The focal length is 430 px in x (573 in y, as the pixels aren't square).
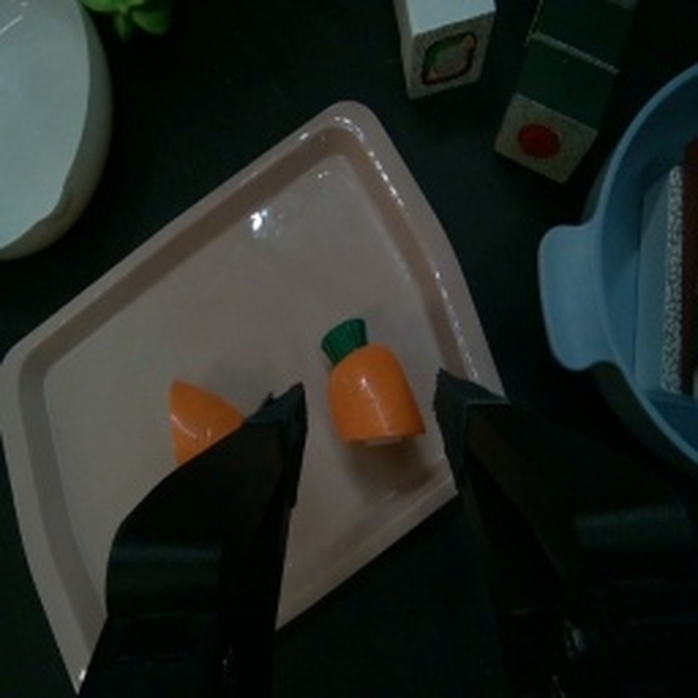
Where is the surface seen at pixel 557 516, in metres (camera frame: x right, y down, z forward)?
(0.037, 0.022, 0.075)

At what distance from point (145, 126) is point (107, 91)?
0.027 meters

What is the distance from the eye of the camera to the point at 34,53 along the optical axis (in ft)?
0.745

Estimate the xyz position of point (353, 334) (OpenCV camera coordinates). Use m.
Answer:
(0.002, -0.005, 0.185)

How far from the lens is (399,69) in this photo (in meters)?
0.222

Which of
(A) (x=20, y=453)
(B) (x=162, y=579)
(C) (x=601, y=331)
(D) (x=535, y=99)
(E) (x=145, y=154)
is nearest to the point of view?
(B) (x=162, y=579)

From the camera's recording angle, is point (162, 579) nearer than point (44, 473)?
Yes

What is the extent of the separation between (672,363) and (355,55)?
0.183 meters

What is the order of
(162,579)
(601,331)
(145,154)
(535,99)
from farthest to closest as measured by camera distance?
(145,154), (535,99), (601,331), (162,579)

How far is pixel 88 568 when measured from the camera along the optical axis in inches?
7.94

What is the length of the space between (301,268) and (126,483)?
115 millimetres

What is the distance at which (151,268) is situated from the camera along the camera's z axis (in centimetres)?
21.4

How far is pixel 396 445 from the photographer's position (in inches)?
7.79

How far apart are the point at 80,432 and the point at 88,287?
5.6 cm

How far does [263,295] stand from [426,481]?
0.336 ft

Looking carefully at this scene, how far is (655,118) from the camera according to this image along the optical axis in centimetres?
16.3

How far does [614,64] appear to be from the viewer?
0.175 m

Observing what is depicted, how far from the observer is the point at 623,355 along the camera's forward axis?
7.37 inches

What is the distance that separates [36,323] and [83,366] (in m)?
0.034

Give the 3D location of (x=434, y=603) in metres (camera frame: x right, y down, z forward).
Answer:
(0.038, 0.084, 0.188)

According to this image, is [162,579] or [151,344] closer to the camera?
[162,579]

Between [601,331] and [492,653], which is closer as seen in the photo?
[601,331]

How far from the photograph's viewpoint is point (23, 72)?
22.8 cm
